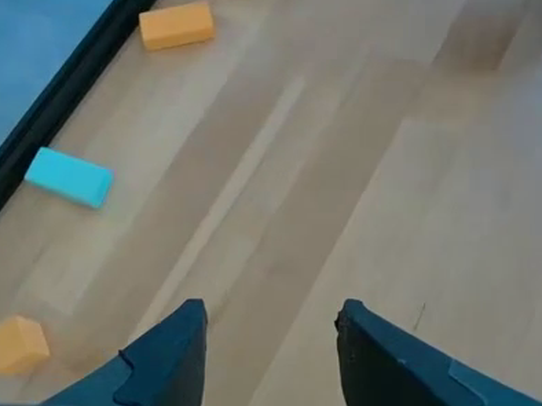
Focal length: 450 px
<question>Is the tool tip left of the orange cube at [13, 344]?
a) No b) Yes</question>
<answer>a)</answer>
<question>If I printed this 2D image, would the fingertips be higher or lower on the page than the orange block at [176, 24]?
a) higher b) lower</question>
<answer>b)</answer>
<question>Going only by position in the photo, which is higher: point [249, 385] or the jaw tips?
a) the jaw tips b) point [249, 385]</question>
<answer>a)</answer>
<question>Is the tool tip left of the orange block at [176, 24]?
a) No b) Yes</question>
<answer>a)</answer>
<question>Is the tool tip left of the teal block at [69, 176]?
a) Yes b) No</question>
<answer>b)</answer>
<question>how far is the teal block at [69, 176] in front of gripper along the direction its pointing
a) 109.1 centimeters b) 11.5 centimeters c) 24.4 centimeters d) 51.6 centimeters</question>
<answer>c)</answer>
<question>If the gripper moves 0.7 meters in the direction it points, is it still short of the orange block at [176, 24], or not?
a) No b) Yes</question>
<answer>a)</answer>
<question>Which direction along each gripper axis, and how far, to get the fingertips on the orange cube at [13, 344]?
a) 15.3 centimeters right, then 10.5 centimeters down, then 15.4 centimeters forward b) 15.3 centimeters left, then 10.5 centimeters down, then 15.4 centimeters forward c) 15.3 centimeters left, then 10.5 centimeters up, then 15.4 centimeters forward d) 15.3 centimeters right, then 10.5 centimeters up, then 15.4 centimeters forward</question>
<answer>b)</answer>
